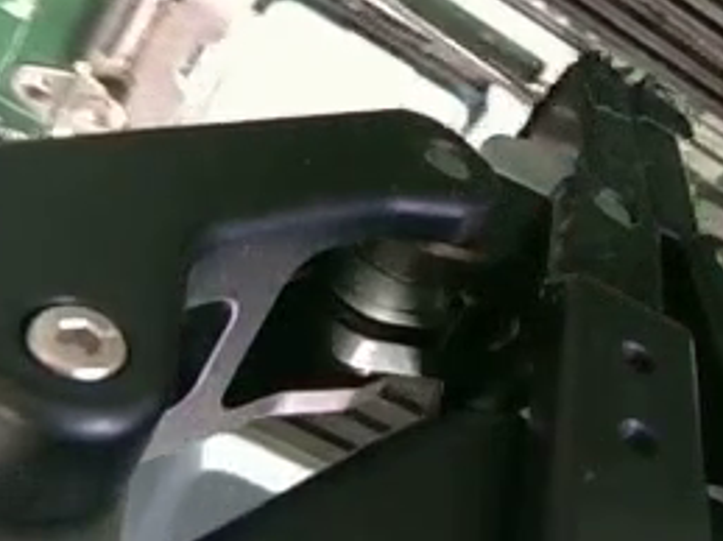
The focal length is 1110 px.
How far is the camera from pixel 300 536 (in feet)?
0.23

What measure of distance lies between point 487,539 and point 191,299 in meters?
0.03

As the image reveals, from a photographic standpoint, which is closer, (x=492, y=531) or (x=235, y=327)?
(x=492, y=531)

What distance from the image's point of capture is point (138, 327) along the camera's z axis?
0.08 metres

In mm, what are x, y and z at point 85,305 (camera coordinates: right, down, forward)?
(-18, 2, 77)

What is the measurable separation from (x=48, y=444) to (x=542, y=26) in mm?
135

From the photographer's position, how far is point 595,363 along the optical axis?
86 mm

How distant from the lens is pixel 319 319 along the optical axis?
0.356ft

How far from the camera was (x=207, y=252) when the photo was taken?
0.09 m

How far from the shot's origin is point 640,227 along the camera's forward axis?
11.4 cm

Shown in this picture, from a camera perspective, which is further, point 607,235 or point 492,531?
point 607,235

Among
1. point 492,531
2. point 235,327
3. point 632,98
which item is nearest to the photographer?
point 492,531

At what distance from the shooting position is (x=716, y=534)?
0.281 feet

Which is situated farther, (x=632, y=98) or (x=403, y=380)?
(x=632, y=98)

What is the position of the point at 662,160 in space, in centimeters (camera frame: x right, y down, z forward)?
(3.7, -1.4, 13.4)

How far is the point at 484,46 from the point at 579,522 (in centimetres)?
12.8

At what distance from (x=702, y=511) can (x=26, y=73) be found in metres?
0.17

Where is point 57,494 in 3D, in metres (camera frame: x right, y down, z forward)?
(-0.018, 0.014, 0.073)

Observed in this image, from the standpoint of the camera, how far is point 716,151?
0.638 ft

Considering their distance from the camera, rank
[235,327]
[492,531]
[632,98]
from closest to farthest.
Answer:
[492,531] < [235,327] < [632,98]

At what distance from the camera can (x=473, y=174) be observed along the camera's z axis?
0.361 ft

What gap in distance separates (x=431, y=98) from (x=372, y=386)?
0.294 feet
